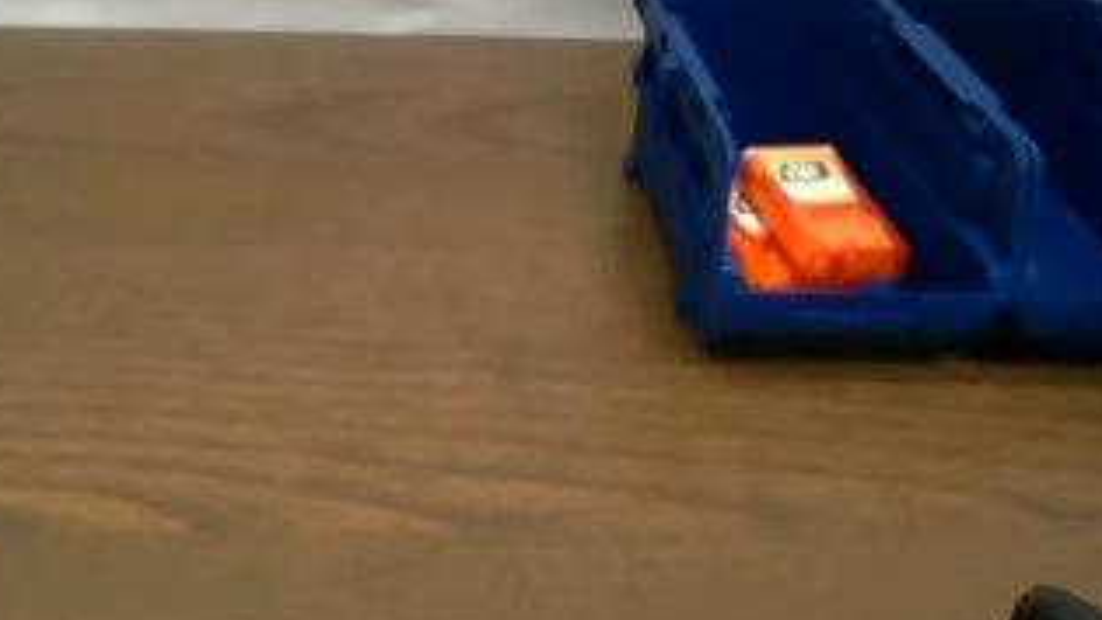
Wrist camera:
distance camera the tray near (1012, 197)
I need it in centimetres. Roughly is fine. Close to 36 cm.
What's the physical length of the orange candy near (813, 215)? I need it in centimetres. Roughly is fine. It measures roughly 6 cm.
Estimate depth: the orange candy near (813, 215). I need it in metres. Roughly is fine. Looks like 0.38 m.
